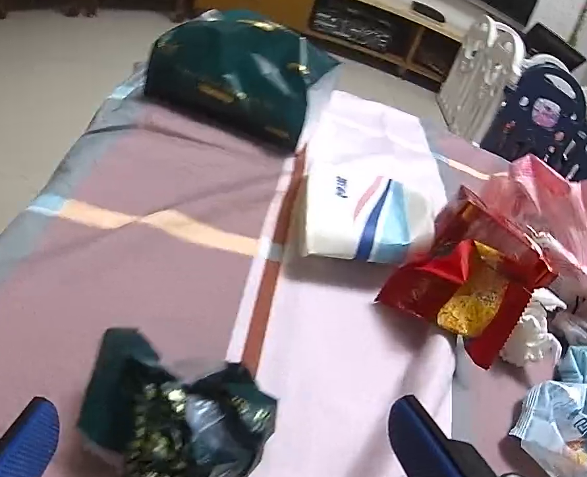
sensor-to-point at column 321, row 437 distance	0.18 m.
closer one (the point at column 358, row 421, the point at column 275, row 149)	The point at column 358, row 421.
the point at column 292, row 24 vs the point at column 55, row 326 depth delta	1.81 m.
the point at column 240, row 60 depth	0.32 m.
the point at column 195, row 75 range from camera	0.33 m.
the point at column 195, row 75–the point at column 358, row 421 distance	0.30 m.
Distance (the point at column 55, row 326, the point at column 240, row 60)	0.26 m.
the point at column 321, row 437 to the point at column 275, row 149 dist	0.24 m.
